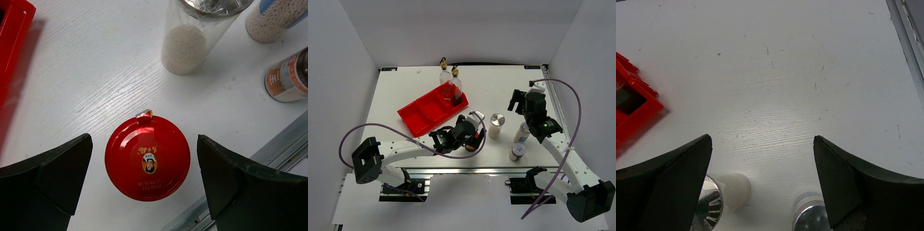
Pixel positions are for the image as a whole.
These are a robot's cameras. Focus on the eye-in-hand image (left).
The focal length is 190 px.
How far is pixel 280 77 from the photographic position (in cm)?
24.8

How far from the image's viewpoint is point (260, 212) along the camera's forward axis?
0.208 ft

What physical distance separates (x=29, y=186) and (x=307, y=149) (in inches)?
13.75

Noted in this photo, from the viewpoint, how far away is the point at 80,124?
0.906 ft

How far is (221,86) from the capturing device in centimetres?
28.5

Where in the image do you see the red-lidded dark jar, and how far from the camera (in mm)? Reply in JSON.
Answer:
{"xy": [147, 157], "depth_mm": 139}

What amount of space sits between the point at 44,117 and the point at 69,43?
0.12 metres

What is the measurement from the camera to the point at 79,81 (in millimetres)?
282

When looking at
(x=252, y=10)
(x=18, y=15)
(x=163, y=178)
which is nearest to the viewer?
(x=163, y=178)

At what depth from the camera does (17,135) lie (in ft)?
0.90

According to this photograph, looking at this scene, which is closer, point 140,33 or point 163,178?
point 163,178

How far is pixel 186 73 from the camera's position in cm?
27.8

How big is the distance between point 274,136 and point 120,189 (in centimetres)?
25.2

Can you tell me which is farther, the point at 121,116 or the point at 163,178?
the point at 121,116

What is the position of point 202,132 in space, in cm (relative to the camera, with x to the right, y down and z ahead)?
(7.6, 2.2, 27.8)

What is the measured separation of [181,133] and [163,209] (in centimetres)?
17.1

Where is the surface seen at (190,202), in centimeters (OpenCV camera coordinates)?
(5.7, 12.2, 26.9)

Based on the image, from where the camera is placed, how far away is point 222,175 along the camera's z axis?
96 mm
